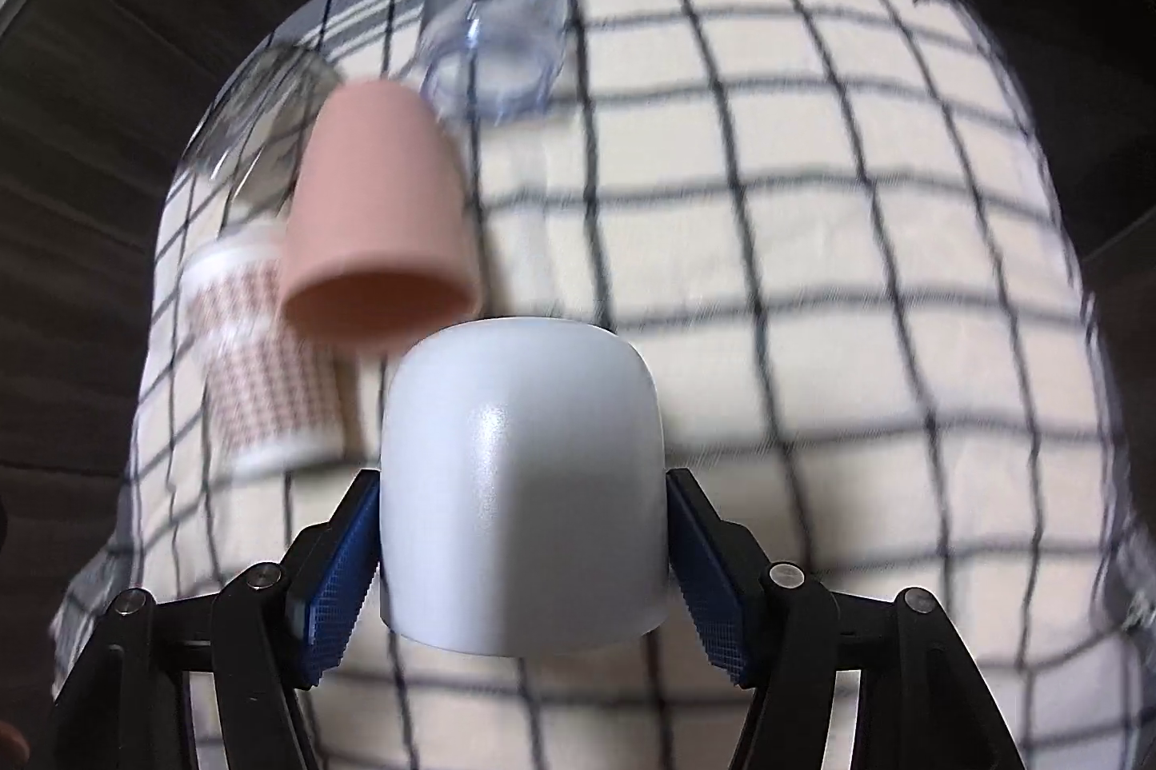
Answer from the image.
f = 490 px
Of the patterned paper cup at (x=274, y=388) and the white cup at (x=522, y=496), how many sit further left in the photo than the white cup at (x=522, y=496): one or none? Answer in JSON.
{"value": "one"}
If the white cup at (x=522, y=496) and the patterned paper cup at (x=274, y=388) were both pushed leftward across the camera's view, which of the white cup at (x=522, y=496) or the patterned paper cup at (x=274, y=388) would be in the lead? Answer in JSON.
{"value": "the patterned paper cup"}
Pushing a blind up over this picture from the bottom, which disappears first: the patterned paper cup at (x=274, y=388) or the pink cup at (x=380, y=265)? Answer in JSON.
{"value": "the patterned paper cup"}
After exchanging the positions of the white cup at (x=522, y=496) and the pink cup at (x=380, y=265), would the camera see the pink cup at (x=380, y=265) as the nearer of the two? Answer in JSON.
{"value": "yes"}
